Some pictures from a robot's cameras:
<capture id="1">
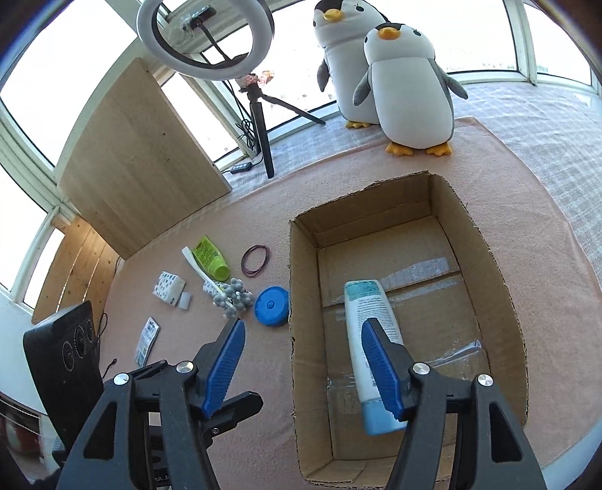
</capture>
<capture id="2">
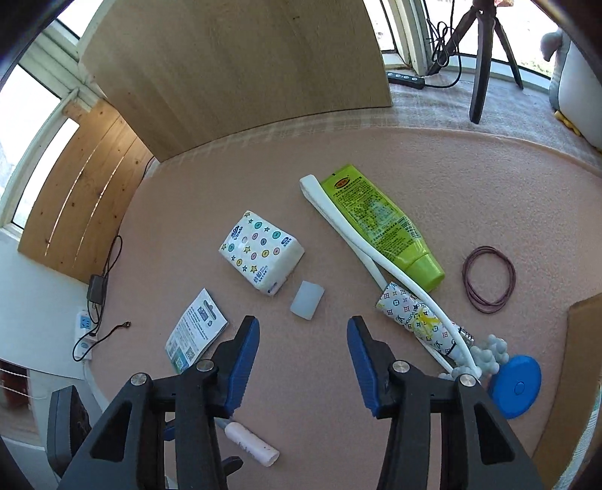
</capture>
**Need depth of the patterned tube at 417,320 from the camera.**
Roughly 14.5cm.

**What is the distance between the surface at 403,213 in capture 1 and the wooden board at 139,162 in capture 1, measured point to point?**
Roughly 56.9cm.

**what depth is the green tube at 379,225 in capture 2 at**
Roughly 18.3cm.

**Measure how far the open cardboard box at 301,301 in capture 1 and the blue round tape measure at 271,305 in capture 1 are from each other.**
Roughly 6.9cm.

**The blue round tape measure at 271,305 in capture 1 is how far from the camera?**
Roughly 26.9cm.

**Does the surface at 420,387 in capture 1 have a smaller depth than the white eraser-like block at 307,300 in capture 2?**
Yes.

